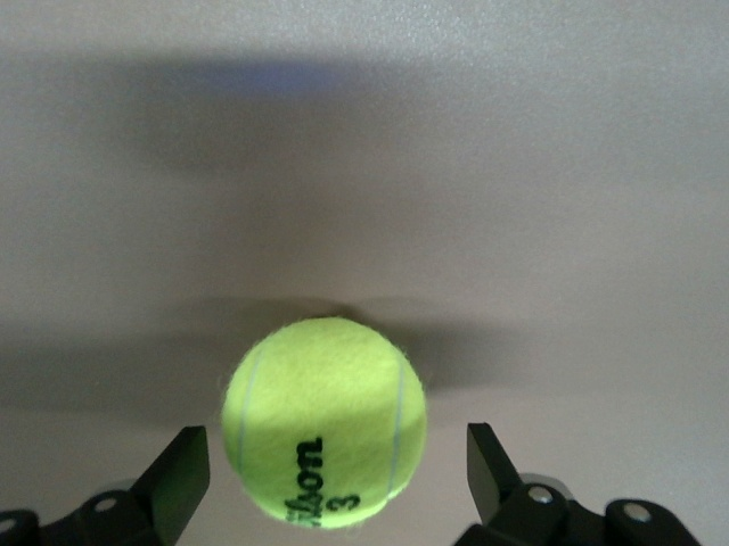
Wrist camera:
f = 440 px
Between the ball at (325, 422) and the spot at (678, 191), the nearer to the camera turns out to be the ball at (325, 422).
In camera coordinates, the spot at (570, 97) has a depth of 14.0cm.
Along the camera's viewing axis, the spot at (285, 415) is 12.5cm out.
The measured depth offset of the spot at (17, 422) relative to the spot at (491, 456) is 5.5cm.
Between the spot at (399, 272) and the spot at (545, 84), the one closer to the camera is the spot at (545, 84).
